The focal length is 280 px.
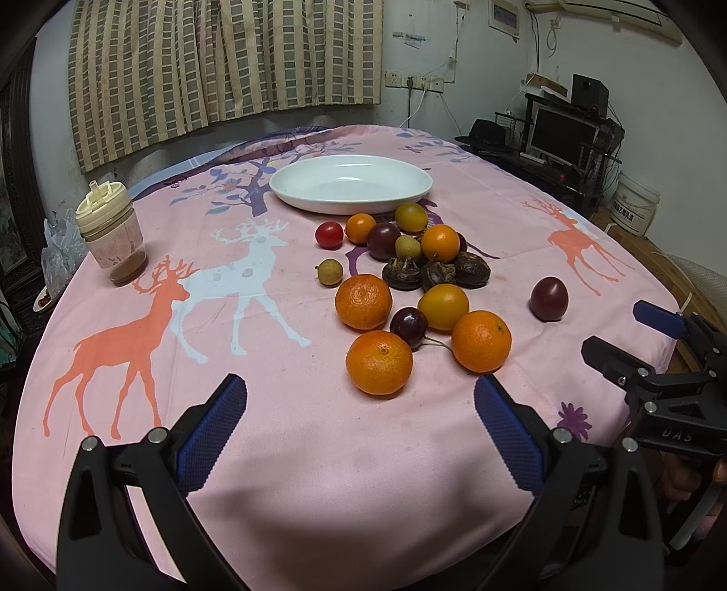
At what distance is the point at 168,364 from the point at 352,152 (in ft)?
2.079

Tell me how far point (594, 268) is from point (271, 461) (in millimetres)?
434

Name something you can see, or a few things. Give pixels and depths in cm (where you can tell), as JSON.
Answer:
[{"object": "lidded jar", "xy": [112, 234]}, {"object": "red tomato", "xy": [329, 234], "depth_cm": 29.7}, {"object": "white oval dish", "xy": [350, 184], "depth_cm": 44.4}]

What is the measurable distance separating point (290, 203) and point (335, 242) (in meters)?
0.107

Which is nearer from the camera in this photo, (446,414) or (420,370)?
(446,414)

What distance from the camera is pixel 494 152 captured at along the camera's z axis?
1.106m

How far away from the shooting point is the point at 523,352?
188 millimetres

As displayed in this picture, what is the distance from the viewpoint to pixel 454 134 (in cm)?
131.2

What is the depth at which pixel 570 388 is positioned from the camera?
0.154 m

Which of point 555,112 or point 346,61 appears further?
point 555,112

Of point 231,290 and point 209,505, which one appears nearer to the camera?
point 209,505

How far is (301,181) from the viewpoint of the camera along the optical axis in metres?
0.450

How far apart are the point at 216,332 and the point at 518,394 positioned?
0.781ft

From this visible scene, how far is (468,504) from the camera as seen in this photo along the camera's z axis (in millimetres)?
111

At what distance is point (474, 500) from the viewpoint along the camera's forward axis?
0.112 meters

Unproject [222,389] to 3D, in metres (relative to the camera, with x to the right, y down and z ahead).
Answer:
(-0.051, 0.033, 0.091)

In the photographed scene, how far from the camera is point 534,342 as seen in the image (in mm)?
195

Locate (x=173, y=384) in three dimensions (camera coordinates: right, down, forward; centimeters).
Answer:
(-14.4, 6.6, 17.4)
